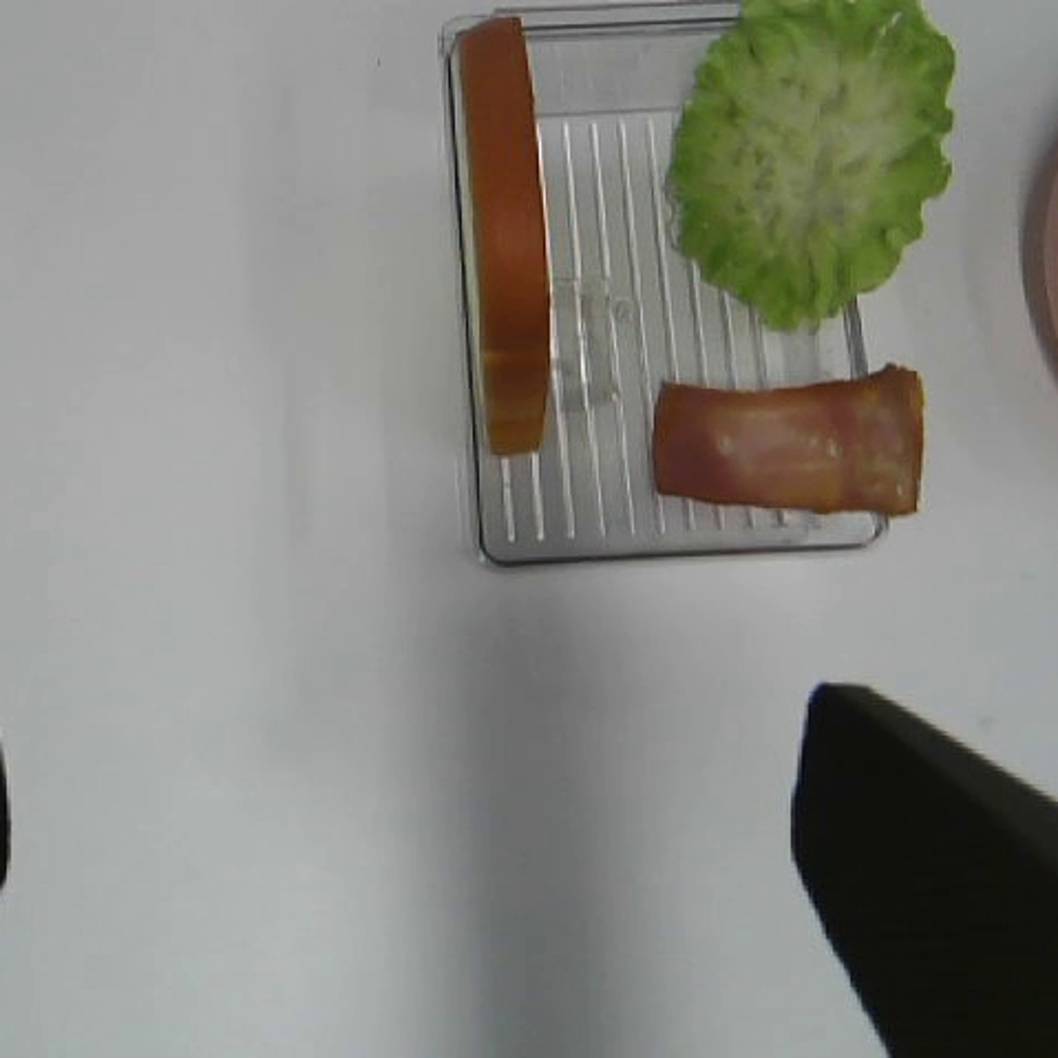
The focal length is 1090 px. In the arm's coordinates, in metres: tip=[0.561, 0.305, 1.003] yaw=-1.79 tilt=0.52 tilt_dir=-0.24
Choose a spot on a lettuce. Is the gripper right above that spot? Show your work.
Lettuce: pixel (816, 120)
Where the gripper would land: (368, 689)
Error right in the picture ≈ 0.148 m
Error up in the picture ≈ 0.196 m
Picture right, in the arm's axes = (cos(yaw), sin(yaw)) = (cos(-1.79), sin(-1.79)) = (-0.217, -0.976)
Picture up, in the arm's axes = (-sin(yaw), cos(yaw)) = (0.976, -0.217)
Move = error right × picture right + error up × picture up = 0.148 × (-0.217, -0.976) + 0.196 × (0.976, -0.217) = (0.159, -0.187) m
Target = tip + move = (0.561, 0.305) + (0.159, -0.187) = (0.720, 0.118) m
Distance to move = √(0.159² + (-0.187)²) = 0.245 m
Lined up (within 0.02 m)? 0.245 ≥ 0.02, so no
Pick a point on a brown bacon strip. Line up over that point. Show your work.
Brown bacon strip: pixel (827, 447)
Where the gripper would land: (368, 689)
Error right in the picture ≈ 0.155 m
Error up in the picture ≈ 0.086 m
Picture right, in the arm's axes = (cos(yaw), sin(yaw)) = (cos(-1.79), sin(-1.79)) = (-0.217, -0.976)
Picture up, in the arm's axes = (-sin(yaw), cos(yaw)) = (0.976, -0.217)
Move = error right × picture right + error up × picture up = 0.155 × (-0.217, -0.976) + 0.086 × (0.976, -0.217) = (0.050, -0.170) m
Target = tip + move = (0.561, 0.305) + (0.050, -0.170) = (0.611, 0.135) m
Distance to move = √(0.050² + (-0.170)²) = 0.177 m
Lined up before the move (within 0.02 m)? 0.177 ≥ 0.02, so no
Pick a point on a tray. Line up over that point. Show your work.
Tray: pixel (635, 319)
Where the gripper would land: (368, 689)
Error right in the picture ≈ 0.099 m
Error up in the picture ≈ 0.141 m
Picture right, in the arm's axes = (cos(yaw), sin(yaw)) = (cos(-1.79), sin(-1.79)) = (-0.217, -0.976)
Picture up, in the arm's axes = (-sin(yaw), cos(yaw)) = (0.976, -0.217)
Move = error right × picture right + error up × picture up = 0.099 × (-0.217, -0.976) + 0.141 × (0.976, -0.217) = (0.116, -0.127) m
Target = tip + move = (0.561, 0.305) + (0.116, -0.127) = (0.677, 0.178) m
Distance to move = √(0.116² + (-0.127)²) = 0.172 m
Lined up before the move (within 0.02 m)? 0.172 ≥ 0.02, so no
